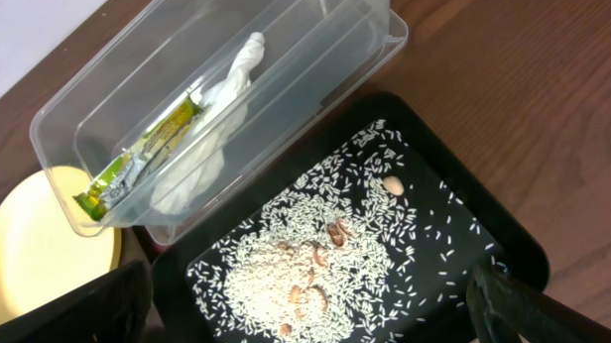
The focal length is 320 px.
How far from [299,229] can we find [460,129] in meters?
0.17

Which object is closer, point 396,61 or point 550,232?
point 550,232

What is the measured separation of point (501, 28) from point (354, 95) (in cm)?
14.1

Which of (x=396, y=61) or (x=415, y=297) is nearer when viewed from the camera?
(x=415, y=297)

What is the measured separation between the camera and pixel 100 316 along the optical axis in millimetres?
74

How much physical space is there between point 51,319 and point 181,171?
0.19 metres

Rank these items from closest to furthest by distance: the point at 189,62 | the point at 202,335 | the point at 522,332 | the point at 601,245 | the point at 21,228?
1. the point at 522,332
2. the point at 601,245
3. the point at 202,335
4. the point at 189,62
5. the point at 21,228

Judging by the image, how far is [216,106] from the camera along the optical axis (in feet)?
1.00

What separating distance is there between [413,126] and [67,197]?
284mm

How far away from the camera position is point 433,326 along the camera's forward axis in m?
0.25

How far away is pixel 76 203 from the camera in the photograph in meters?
0.24

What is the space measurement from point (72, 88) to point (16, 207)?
0.21 metres

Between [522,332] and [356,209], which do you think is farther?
[356,209]

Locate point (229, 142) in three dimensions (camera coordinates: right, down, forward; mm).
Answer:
(-61, -24, 261)

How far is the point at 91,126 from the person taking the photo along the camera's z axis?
302 mm

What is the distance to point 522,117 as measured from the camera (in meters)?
0.26

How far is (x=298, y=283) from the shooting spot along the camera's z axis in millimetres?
283

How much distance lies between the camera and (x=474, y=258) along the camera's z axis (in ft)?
0.83

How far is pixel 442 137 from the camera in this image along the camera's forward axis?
0.907 feet

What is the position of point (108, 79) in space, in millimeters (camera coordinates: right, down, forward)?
(-175, -81, 284)

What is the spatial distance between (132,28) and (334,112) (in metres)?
0.19

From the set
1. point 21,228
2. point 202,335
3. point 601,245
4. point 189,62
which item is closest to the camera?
point 601,245

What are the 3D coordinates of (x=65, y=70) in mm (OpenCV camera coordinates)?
(-321, -135, 427)
